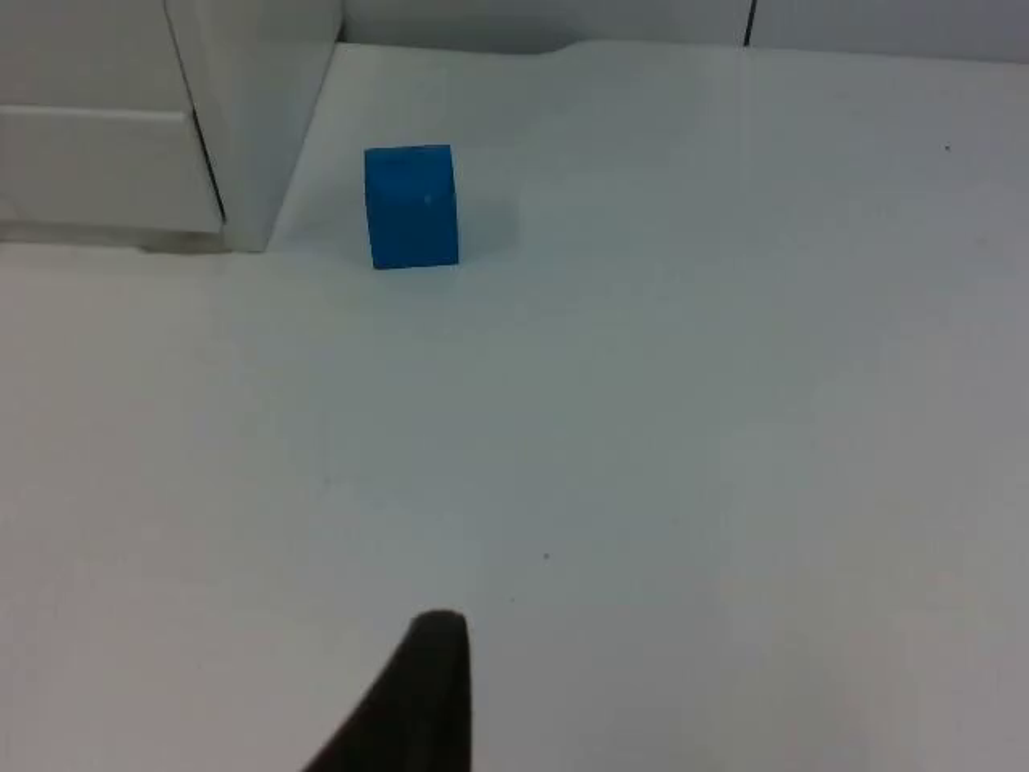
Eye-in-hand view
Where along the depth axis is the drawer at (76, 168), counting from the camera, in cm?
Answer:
About 51.9 centimetres
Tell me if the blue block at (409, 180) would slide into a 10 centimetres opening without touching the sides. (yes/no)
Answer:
Yes
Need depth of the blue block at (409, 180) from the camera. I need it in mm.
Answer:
About 526 millimetres
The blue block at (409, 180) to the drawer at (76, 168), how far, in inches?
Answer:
About 6.8 inches
